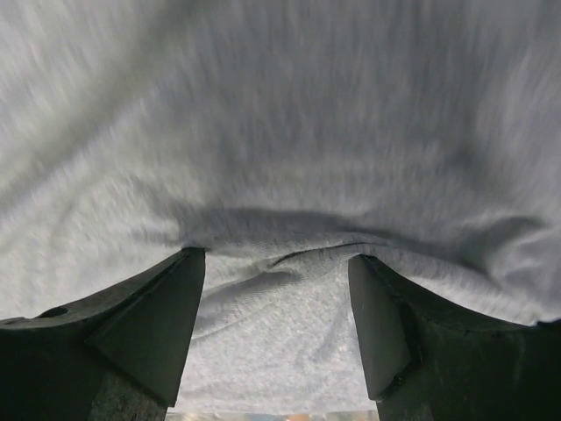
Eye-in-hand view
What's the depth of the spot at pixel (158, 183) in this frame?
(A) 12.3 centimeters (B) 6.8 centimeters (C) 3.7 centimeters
(A) 12.3 centimeters
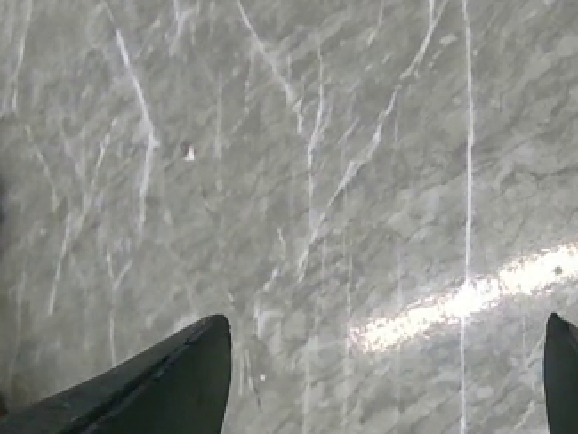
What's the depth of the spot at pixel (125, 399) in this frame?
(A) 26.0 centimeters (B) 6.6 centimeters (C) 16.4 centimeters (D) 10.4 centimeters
(D) 10.4 centimeters
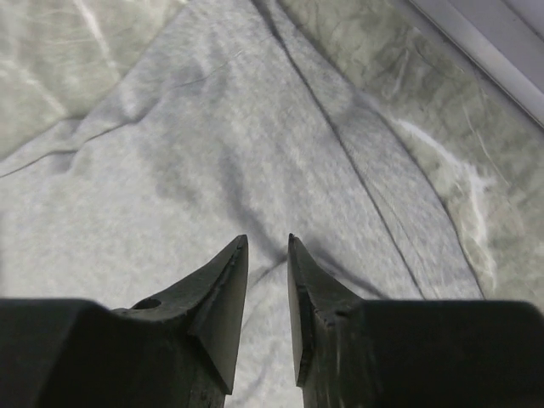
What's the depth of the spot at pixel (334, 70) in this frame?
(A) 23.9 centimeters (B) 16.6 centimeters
(B) 16.6 centimeters
